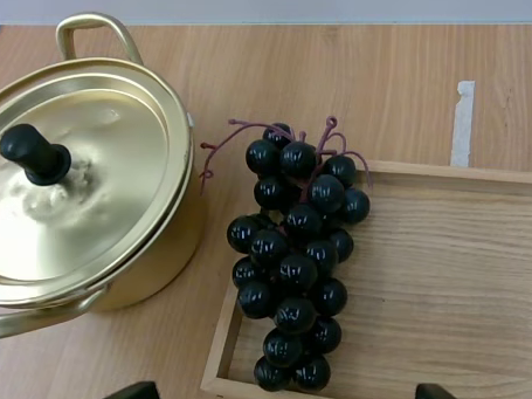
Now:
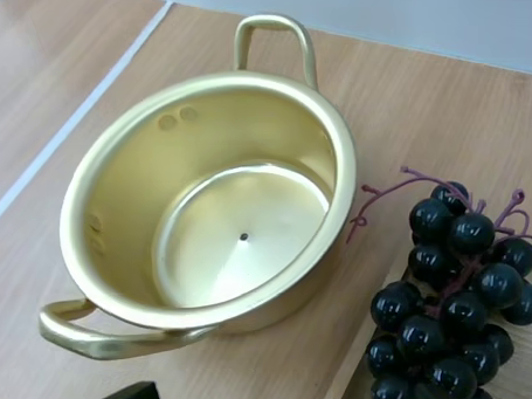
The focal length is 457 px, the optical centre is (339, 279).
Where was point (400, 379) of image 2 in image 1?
[259, 283]
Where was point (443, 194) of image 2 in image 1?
[270, 135]
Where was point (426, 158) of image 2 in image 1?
[266, 115]
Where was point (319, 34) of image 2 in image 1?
[150, 28]
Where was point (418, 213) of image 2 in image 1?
[250, 153]
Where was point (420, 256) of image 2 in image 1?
[262, 189]
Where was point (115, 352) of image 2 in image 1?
[10, 329]
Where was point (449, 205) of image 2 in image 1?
[276, 142]
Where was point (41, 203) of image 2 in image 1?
out of view
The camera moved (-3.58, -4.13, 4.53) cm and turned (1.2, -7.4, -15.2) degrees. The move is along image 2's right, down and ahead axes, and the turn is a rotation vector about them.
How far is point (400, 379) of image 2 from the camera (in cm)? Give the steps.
Same point in image 1: (259, 283)
Lens distortion: small
With the camera's turn undone = (259, 283) rotated by (-1.2, 7.4, 15.2) degrees = (319, 279)
Shift in y = 279 − 379 = -100 px
Pixels from centre = 279 − 279 = 0 px
Depth = (focal length × move down − pixels from centre × move ahead) / shift = (457 × (-4.13) − 0 × 4.53) / (-100) = (-1887.41 − 0) / (-100) = -1887.41 / (-100) = 18.9 cm
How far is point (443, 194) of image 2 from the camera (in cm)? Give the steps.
Same point in image 1: (270, 135)
Lens distortion: small
With the camera's turn undone = (270, 135) rotated by (-1.2, 7.4, 15.2) degrees = (367, 141)
Shift in x = 367 − 443 = -76 px
Pixels from centre = 367 − 339 = 28 px
Depth = (focal length × move right − pixels from centre × move ahead) / shift = (457 × (-3.58) − 28 × 4.53) / (-76) = (-1636.06 − 126.84) / (-76) = -1762.9 / (-76) = 23.2 cm
